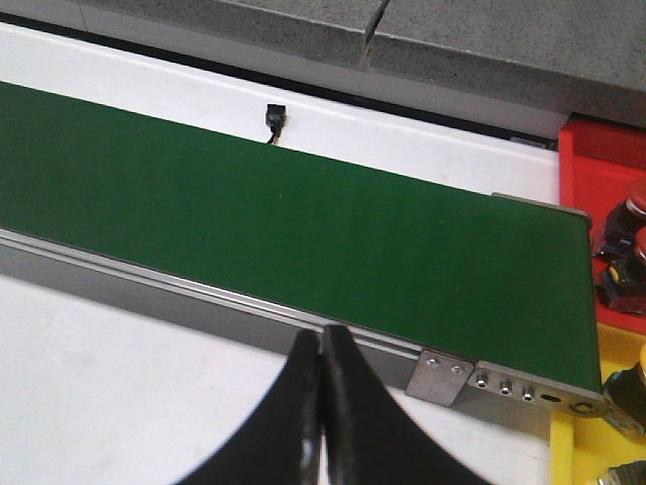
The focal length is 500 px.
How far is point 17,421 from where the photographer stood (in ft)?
1.116

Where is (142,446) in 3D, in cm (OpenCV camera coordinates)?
(-11.8, 14.3, 33.4)

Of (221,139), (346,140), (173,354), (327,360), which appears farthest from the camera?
(346,140)

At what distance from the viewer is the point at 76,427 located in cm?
34.0

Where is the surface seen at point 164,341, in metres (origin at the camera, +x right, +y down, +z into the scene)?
(-0.119, 0.084, 0.382)

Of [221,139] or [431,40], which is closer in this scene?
[221,139]

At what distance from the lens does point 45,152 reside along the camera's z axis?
409 mm

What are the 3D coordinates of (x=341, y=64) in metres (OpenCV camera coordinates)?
(0.024, -0.183, 0.549)

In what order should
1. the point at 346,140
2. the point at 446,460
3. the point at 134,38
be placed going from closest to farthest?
the point at 446,460 → the point at 346,140 → the point at 134,38

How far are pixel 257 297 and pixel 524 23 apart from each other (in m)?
0.418

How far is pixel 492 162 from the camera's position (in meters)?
0.528

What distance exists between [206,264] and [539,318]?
226 mm

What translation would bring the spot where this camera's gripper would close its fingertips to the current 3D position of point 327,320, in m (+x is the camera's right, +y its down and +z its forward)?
(0.002, 0.027, 0.207)

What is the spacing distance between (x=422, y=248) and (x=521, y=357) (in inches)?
3.85

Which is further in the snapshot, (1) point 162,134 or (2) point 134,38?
(2) point 134,38

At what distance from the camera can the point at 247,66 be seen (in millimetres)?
598

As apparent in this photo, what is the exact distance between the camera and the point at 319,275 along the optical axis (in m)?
0.343

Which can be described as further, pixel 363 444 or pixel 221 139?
pixel 221 139

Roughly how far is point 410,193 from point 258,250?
131 millimetres

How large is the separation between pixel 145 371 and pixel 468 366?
228mm

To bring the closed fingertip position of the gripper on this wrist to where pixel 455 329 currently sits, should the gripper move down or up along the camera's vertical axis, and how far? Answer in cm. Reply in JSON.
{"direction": "down", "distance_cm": 3.2}

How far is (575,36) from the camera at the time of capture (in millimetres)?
518

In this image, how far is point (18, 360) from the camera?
14.49 inches

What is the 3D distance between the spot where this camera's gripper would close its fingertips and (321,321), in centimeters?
21.1

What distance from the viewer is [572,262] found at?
0.361 metres

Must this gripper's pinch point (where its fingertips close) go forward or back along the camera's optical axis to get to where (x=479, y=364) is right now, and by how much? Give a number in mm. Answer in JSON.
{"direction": "forward", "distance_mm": 190}
